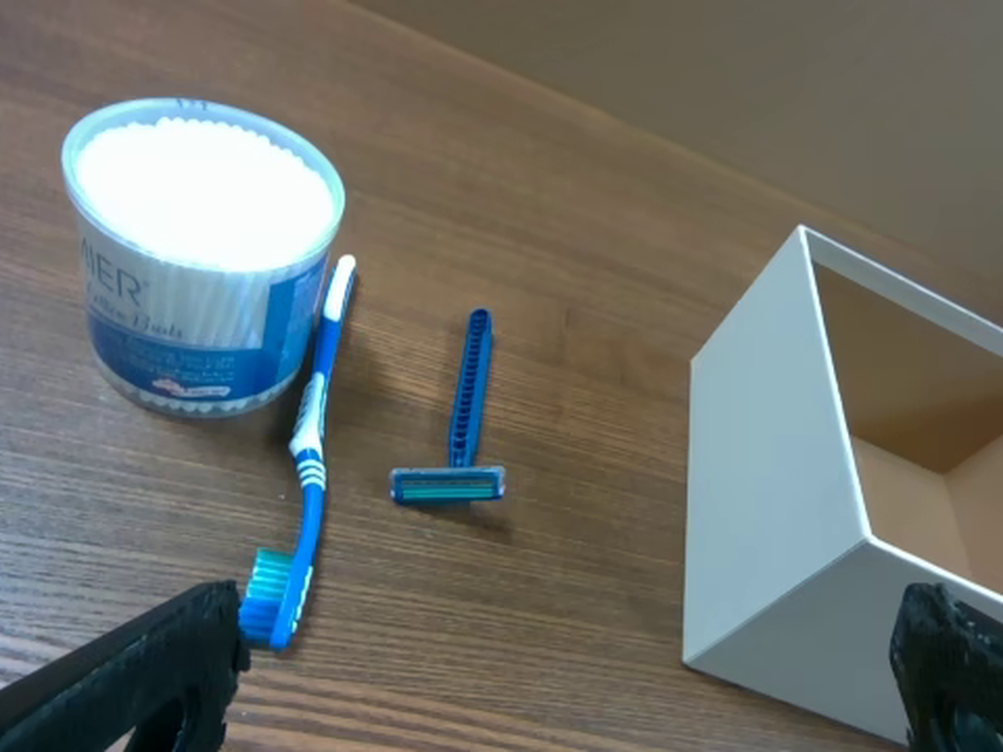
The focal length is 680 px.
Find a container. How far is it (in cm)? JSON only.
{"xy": [197, 326], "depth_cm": 21.4}
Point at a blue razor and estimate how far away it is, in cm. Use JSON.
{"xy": [456, 483], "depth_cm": 25.8}
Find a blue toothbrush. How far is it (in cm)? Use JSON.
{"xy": [281, 577], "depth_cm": 21.8}
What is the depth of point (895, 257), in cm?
64.8
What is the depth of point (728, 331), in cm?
36.9
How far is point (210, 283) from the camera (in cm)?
20.2
